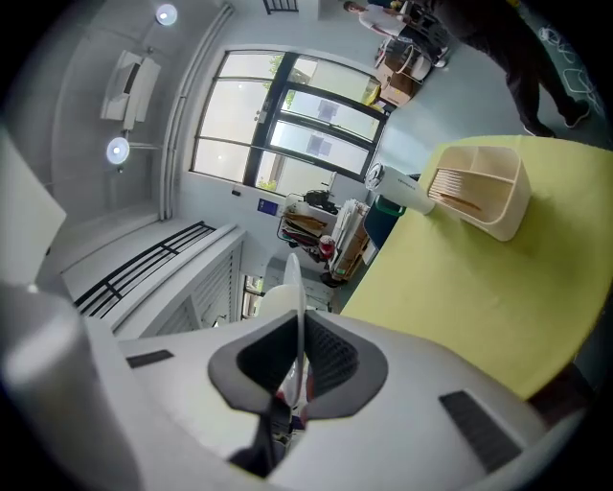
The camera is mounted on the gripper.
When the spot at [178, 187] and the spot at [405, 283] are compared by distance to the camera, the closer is the spot at [405, 283].
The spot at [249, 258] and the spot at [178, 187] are 2.89 metres apart.
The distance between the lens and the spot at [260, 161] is 3.10 metres.
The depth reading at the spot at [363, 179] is 3.11 metres.
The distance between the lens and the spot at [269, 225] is 3.42 metres.
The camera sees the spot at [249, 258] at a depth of 3.84 metres.
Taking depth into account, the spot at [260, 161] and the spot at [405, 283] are 3.66 metres apart.
